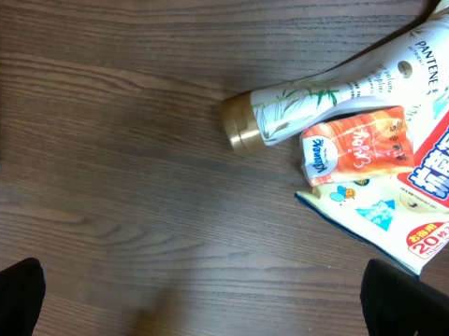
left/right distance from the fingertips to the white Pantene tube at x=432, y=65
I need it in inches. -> 6.1 in to the right.
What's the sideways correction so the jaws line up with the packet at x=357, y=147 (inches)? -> 4.9 in to the right.
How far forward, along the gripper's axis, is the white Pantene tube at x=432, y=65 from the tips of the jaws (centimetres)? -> 13.8 cm.
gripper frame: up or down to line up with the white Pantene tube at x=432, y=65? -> Up.
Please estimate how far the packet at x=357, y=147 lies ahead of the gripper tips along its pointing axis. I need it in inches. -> 5.8 in.
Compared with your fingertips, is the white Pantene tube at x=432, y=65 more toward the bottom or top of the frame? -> Top.
